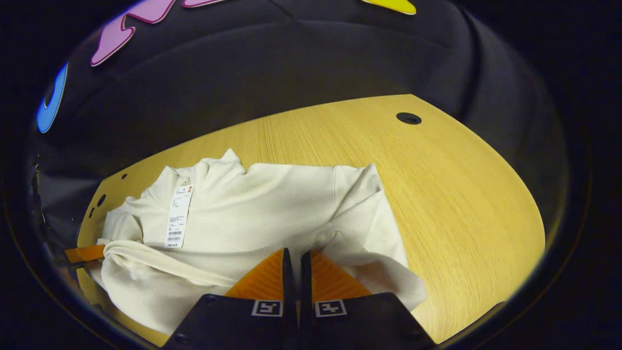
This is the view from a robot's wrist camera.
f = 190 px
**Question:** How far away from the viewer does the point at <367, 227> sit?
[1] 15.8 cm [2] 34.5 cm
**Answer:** 1

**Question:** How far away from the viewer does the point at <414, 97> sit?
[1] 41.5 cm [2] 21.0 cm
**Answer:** 1

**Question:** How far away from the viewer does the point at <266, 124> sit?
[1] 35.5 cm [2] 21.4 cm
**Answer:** 1

